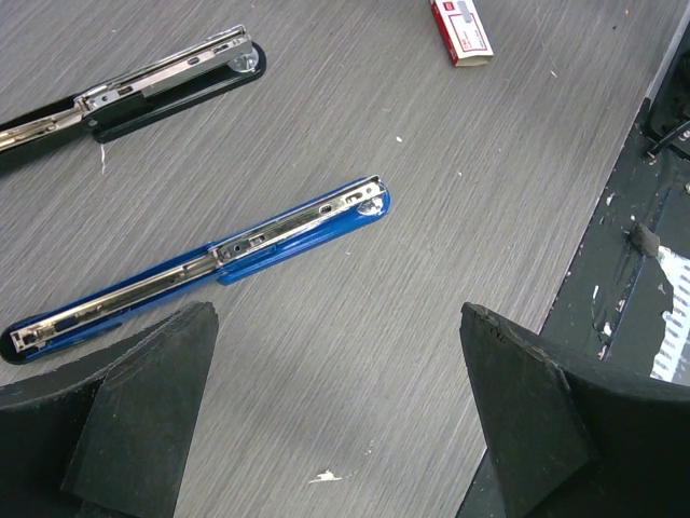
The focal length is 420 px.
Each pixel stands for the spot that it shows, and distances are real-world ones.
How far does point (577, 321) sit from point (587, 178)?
138 mm

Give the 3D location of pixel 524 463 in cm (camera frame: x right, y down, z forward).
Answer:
(4.2, 4.8, 9.9)

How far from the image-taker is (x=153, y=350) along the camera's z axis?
0.10 m

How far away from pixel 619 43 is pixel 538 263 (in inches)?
10.78

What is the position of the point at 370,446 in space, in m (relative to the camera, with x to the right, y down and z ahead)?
(0.018, 0.137, 0.313)

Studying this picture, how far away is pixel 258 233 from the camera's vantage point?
1.002 ft

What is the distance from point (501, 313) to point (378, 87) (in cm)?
22.5

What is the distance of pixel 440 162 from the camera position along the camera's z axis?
1.229 ft

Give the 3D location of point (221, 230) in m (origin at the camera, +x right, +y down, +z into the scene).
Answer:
(-0.096, -0.024, 0.327)

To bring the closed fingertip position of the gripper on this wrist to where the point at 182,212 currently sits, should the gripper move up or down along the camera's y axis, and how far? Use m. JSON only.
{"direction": "up", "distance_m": 0.056}

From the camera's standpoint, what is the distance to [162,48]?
0.35m

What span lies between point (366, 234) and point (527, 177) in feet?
0.54

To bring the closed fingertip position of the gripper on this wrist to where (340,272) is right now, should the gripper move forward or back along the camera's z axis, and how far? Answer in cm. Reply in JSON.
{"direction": "forward", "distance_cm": 18.8}

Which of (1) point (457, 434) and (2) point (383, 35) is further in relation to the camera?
(2) point (383, 35)

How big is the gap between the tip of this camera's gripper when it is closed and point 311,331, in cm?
17.9

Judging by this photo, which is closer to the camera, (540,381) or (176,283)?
(540,381)

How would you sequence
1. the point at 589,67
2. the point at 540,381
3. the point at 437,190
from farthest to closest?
1. the point at 589,67
2. the point at 437,190
3. the point at 540,381

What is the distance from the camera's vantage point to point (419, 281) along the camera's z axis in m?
0.35

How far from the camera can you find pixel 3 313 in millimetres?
288

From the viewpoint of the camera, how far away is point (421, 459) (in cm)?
31.7

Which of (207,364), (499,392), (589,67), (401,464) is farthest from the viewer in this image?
(589,67)

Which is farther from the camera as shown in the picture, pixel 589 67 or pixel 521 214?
pixel 589 67

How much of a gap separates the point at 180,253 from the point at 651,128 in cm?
46.1

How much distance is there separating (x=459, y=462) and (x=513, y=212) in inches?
8.46

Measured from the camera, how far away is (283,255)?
323 mm

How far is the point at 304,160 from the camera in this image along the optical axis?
13.84 inches

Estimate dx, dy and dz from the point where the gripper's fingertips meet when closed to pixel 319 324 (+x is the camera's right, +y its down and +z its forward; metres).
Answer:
(-0.017, 0.030, 0.176)
